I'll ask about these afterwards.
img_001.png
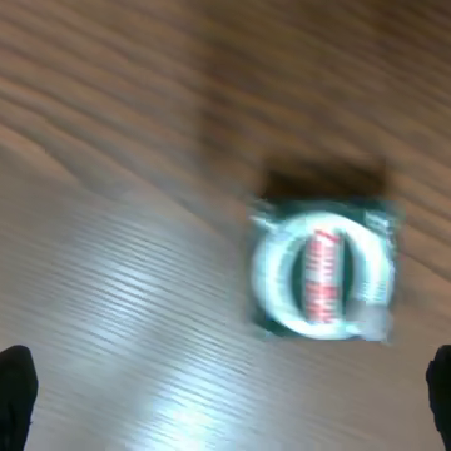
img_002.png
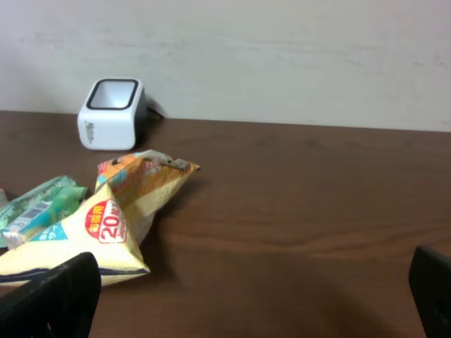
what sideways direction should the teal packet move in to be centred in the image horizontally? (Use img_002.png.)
right
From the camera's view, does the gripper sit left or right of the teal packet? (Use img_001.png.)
left
